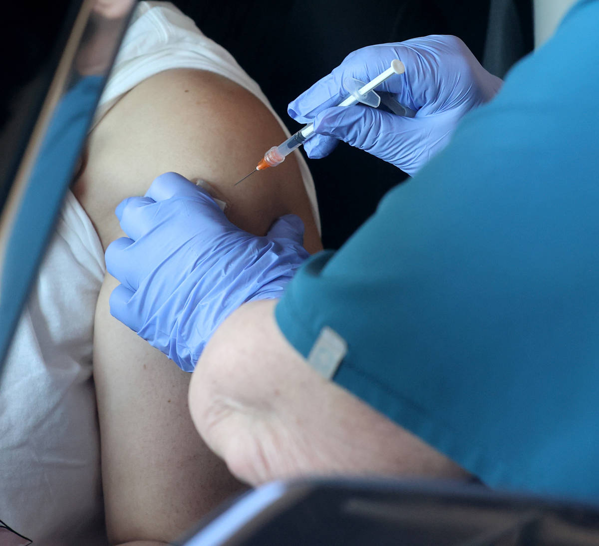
the blue nitrile glove near x=417, y=90_width: 8.8 centimetres
